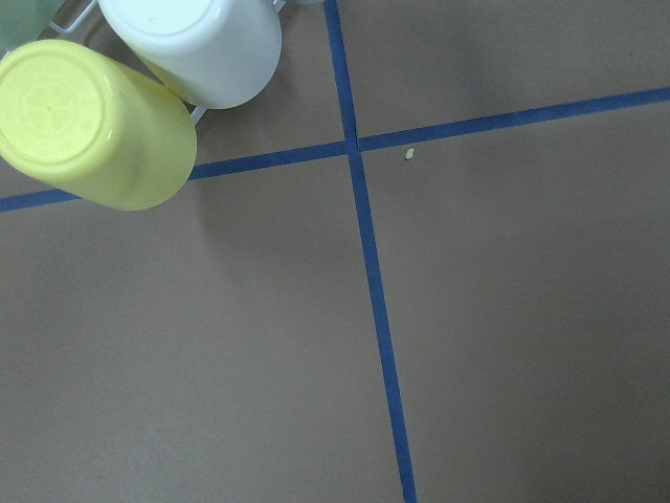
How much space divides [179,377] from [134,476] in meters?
0.083

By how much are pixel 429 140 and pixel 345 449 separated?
23.3cm

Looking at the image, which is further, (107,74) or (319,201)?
(319,201)

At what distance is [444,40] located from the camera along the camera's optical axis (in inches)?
13.60

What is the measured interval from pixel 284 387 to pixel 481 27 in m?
0.295

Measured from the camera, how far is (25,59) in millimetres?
191

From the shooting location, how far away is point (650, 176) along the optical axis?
34.8cm

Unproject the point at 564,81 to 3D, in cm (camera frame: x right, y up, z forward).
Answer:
(16.3, 12.3, 34.6)

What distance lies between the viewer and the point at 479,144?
0.349 metres

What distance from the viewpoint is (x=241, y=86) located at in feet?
0.831

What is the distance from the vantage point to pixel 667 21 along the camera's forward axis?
34.3 centimetres

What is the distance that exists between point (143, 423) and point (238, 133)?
0.737ft

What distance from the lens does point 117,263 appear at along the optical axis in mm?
356

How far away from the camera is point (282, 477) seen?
1.188ft

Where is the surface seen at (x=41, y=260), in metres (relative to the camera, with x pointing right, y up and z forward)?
(-0.216, -0.004, 0.356)

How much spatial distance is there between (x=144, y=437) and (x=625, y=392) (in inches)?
14.01

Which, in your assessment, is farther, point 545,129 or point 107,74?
point 545,129

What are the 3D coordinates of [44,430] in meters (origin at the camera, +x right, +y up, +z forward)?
(-0.217, -0.131, 0.362)

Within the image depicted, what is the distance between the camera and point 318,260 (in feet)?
1.162

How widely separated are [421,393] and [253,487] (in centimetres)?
14.3
